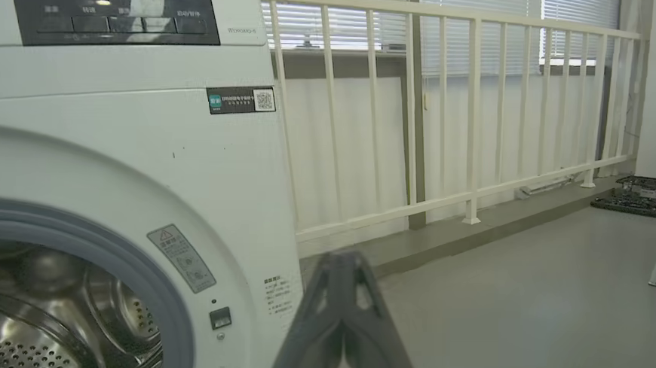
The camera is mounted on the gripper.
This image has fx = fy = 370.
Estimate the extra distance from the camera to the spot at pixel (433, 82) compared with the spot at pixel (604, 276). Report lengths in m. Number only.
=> 0.34
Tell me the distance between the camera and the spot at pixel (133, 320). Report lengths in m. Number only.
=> 0.66
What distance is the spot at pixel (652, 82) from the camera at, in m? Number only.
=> 2.28
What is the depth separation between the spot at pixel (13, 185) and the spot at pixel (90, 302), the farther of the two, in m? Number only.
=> 0.34
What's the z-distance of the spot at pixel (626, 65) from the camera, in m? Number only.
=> 2.21
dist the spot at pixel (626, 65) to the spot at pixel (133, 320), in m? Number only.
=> 2.89
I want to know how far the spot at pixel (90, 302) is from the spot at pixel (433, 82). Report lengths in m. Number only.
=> 1.42
